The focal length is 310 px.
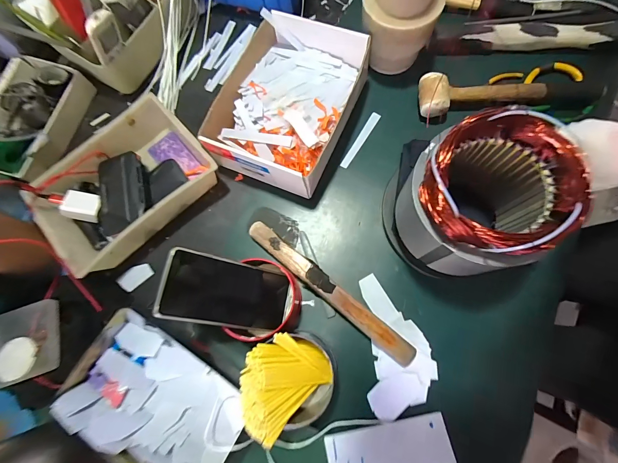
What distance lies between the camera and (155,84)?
578mm

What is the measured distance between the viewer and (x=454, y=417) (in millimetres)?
391

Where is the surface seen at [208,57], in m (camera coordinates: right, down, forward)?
(-0.185, -0.321, 0.565)

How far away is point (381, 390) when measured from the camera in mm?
400

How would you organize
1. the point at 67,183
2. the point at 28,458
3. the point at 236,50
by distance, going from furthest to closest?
the point at 236,50 → the point at 67,183 → the point at 28,458

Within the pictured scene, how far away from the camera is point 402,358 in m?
0.392

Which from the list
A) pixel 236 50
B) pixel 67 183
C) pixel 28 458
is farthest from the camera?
pixel 236 50

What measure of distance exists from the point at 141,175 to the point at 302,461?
0.460 meters

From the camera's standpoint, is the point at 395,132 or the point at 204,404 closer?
the point at 204,404

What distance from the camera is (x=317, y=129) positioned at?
0.455 meters

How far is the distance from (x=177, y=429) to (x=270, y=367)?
0.157 meters

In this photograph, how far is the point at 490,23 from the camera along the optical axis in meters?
0.503

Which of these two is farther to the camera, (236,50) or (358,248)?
(236,50)

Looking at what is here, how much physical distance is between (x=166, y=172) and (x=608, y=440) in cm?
92.8

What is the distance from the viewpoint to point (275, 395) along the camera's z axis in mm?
339

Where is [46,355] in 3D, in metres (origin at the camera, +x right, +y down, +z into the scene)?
(-0.351, 0.165, 0.409)

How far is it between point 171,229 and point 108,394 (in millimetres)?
236

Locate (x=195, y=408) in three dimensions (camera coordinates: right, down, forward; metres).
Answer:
(-0.145, 0.226, 0.391)

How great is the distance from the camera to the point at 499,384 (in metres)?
0.380

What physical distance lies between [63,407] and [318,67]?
1.897ft

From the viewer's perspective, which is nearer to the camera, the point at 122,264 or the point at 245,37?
the point at 122,264

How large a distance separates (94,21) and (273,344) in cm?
49.9

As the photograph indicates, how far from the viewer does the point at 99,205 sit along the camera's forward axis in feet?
1.560
